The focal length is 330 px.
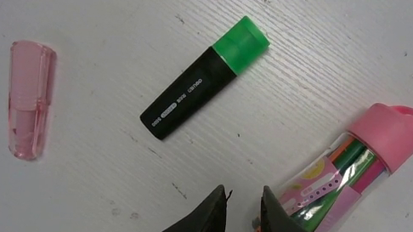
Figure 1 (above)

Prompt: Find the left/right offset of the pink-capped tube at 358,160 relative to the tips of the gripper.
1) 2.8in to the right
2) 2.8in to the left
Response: 1

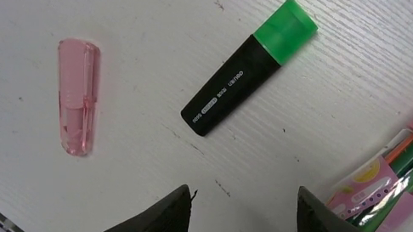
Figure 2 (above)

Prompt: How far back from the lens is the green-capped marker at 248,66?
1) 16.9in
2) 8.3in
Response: 2

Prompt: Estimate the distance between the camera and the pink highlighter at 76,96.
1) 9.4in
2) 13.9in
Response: 1

